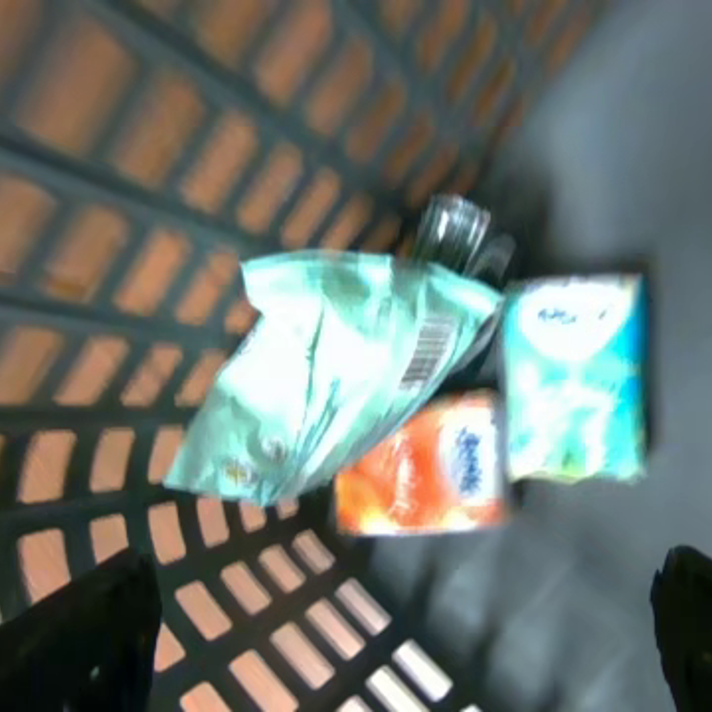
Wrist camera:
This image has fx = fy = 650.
Seen from the camera, does reaching the barcode seen at (432, 347) from its right put the hand between the packet seen at (574, 329) and the barcode seen at (432, 347)?

Yes

Between the claim that the barcode seen at (432, 347) is further left than the packet seen at (574, 329) and the claim that the packet seen at (574, 329) is further left than the barcode seen at (432, 347), which is correct, the second claim or the first claim?

The first claim

